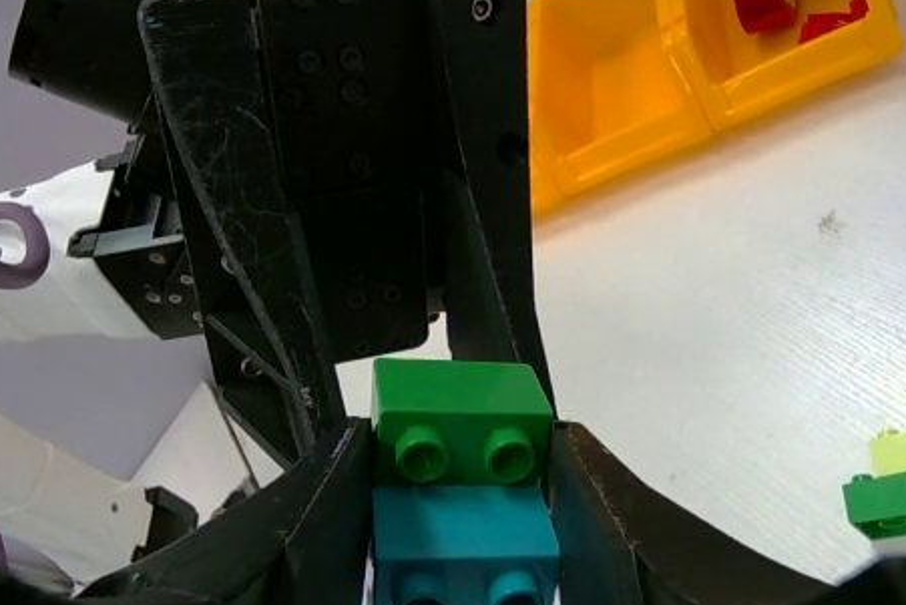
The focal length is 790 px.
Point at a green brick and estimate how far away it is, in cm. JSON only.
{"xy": [457, 423], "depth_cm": 13.8}
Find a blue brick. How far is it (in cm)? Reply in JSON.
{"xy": [465, 553], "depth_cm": 12.8}
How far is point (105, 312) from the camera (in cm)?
31.3
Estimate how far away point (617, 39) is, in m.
0.667
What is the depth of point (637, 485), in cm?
10.6
